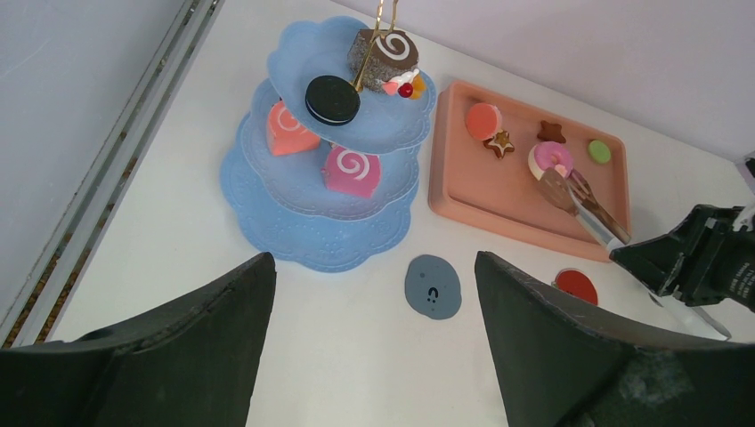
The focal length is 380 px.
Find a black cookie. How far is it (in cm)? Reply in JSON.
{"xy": [331, 97], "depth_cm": 32.0}
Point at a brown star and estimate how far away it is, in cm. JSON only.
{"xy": [548, 133], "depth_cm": 64.9}
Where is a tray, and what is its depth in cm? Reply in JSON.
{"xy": [486, 196], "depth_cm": 58.0}
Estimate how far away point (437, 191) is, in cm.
54.9
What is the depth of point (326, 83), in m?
0.324
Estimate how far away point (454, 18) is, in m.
0.635
